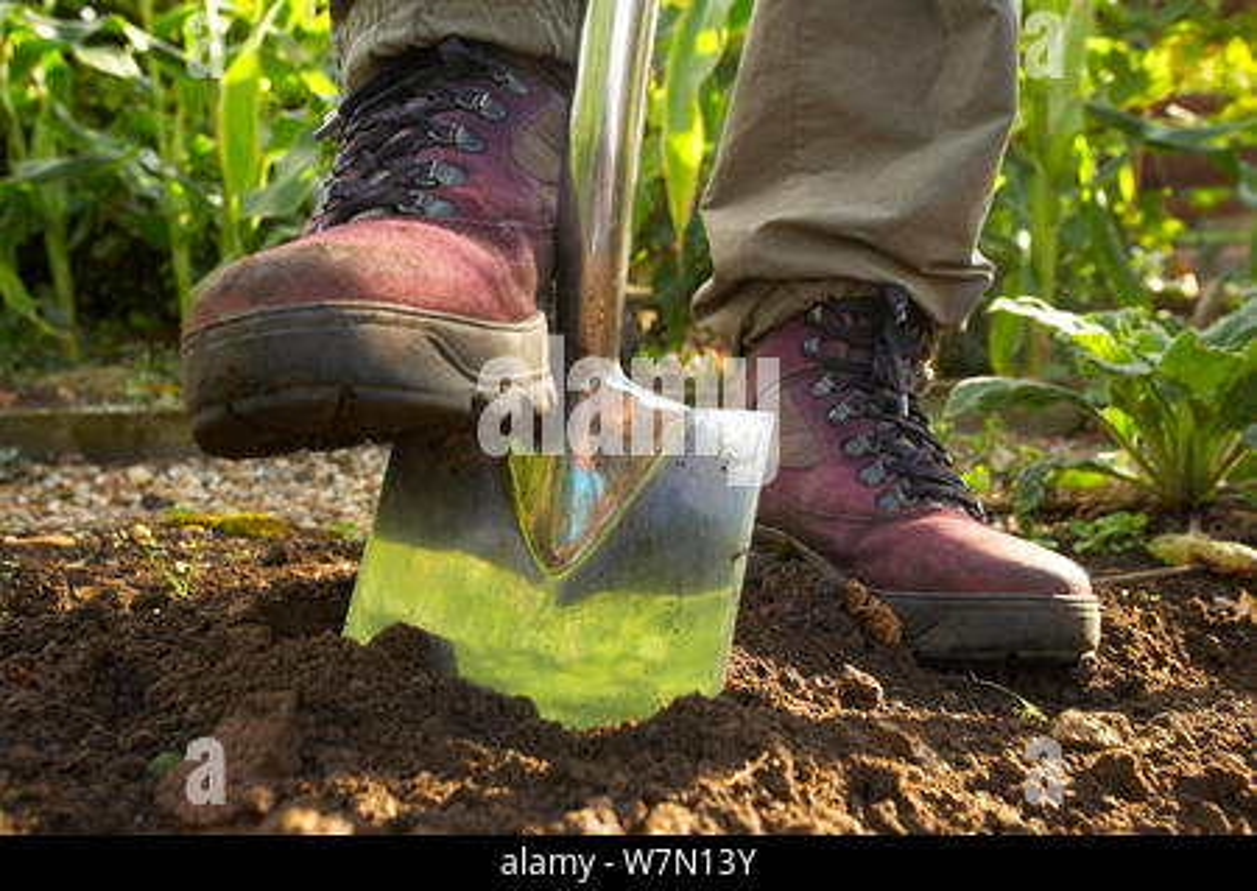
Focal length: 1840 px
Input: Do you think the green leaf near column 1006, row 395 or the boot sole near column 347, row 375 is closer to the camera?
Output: the boot sole
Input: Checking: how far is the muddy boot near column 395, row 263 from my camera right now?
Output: 86.3 cm
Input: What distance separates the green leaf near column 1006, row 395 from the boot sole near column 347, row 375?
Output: 69.6 cm
